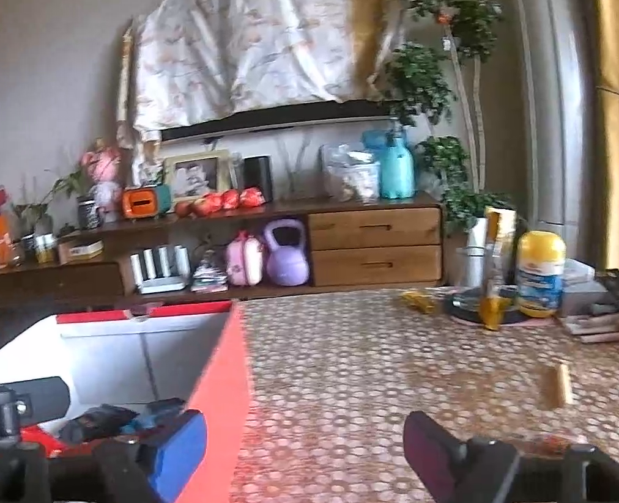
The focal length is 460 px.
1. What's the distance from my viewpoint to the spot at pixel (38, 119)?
6.8 ft
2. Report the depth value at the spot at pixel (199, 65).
6.1 ft
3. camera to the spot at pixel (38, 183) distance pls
7.0 ft
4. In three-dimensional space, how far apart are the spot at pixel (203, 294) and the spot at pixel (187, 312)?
4.9 ft
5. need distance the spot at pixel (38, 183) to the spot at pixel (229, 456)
7.8 ft
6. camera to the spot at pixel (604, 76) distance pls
4.3 ft
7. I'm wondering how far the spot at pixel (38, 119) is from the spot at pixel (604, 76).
8.5 ft
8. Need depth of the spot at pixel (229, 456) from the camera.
1.0 ft
